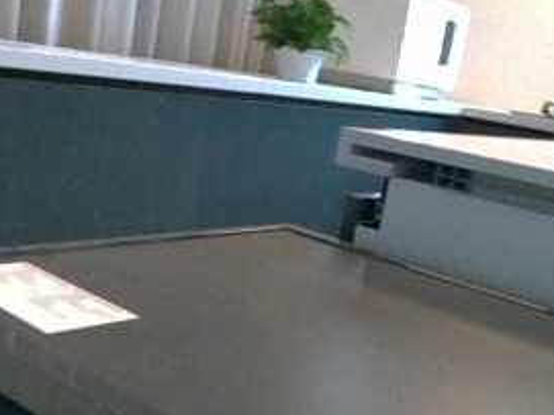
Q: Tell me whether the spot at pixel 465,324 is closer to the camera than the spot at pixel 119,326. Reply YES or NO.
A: NO.
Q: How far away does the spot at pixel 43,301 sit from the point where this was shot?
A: Around 49.4 centimeters.
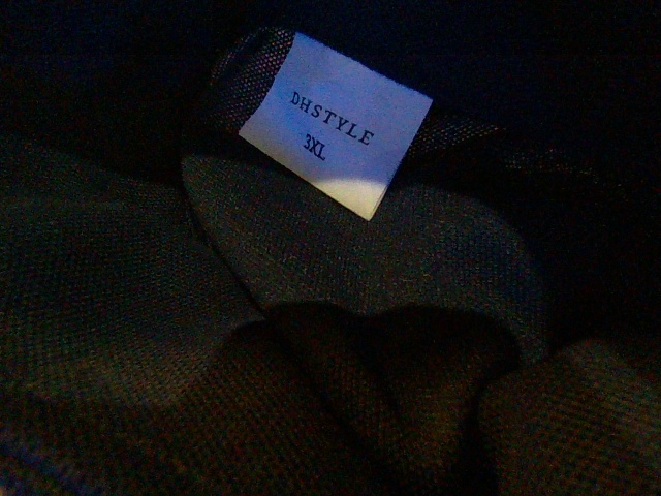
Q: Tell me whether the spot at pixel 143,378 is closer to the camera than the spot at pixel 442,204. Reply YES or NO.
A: YES.
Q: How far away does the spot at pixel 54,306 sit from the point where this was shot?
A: Around 6.4 centimeters.
